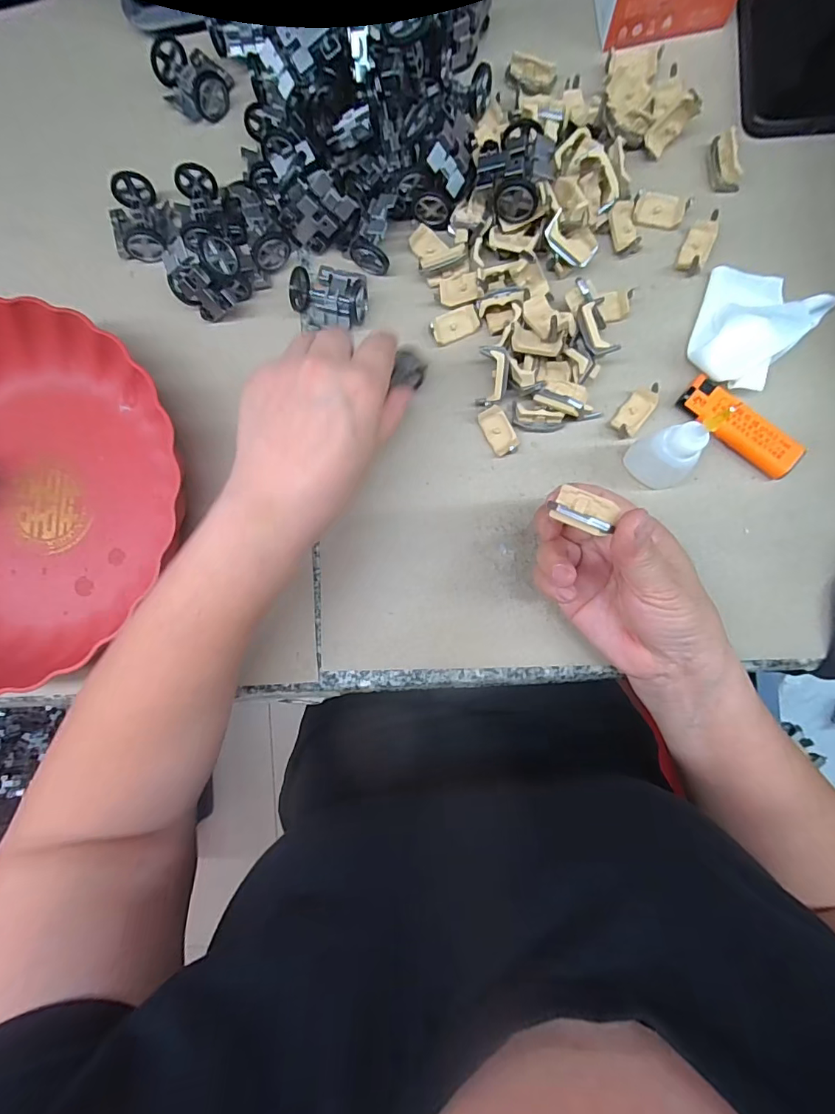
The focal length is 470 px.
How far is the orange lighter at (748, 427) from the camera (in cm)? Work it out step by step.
Edge pixels: (687, 388), (794, 467)
Actual span ≈ 8.6 cm
Span in pixels = √((794 - 687)² + (467 - 388)²) = 133 px
Distance = focal length · actual span / span in pixels = 470 · 8.6 / 133 = 30.4 cm
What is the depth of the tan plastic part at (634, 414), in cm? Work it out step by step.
Edge pixels: (657, 383), (617, 434)
Actual span ≈ 4.3 cm
Span in pixels = √((657 - 617)² + (434 - 383)²) = 65 px
Distance = focal length · actual span / span in pixels = 470 · 4.3 / 65 = 31.1 cm
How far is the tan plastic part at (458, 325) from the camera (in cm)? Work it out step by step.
Edge pixels: (431, 334), (478, 316)
Actual span ≈ 3.5 cm
Span in pixels = √((478 - 431)² + (334 - 316)²) = 50 px
Distance = focal length · actual span / span in pixels = 470 · 3.5 / 50 = 32.9 cm
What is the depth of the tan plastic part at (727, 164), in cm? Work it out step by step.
Edge pixels: (721, 132), (730, 193)
Actual span ≈ 4.1 cm
Span in pixels = √((730 - 721)² + (193 - 132)²) = 62 px
Distance = focal length · actual span / span in pixels = 470 · 4.1 / 62 = 31.1 cm
